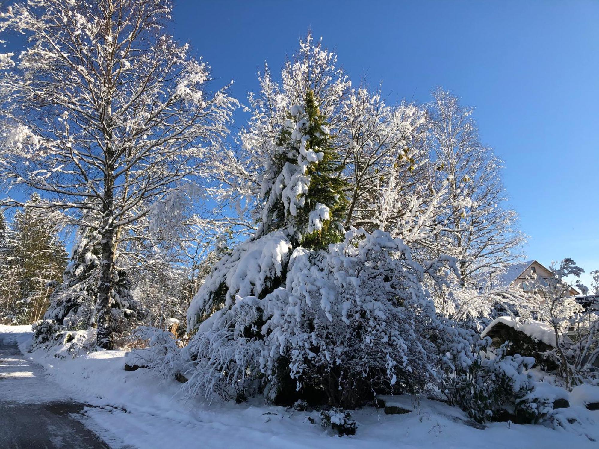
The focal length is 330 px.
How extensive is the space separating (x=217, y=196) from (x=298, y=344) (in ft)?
25.0

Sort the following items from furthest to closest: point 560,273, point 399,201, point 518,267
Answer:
point 518,267
point 399,201
point 560,273

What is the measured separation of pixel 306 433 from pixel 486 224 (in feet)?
42.7

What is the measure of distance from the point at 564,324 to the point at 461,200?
379cm

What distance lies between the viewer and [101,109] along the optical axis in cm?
1021

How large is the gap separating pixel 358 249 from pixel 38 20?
37.0ft

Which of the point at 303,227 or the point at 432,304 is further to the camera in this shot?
the point at 303,227

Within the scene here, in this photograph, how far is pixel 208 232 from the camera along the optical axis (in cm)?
1170

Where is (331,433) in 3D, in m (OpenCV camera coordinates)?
(0.38, 2.51, 3.94)

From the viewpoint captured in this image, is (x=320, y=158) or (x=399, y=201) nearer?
(x=320, y=158)

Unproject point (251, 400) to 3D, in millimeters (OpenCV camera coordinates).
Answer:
(-791, 2887, 5371)

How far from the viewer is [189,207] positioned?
866cm

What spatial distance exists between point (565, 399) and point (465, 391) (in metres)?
1.42

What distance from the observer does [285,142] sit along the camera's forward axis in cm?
789

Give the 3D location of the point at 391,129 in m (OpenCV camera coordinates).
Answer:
(2.73, -2.81, 9.73)

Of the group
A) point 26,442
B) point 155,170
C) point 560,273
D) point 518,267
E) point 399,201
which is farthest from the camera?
point 518,267

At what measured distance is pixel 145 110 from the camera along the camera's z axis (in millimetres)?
10961

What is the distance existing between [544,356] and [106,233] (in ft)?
39.8

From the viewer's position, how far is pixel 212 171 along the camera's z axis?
10.6 meters

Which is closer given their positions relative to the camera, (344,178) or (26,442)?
(26,442)

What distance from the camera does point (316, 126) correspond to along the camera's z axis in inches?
296

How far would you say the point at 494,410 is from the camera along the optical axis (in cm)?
450

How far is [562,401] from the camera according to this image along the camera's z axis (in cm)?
470
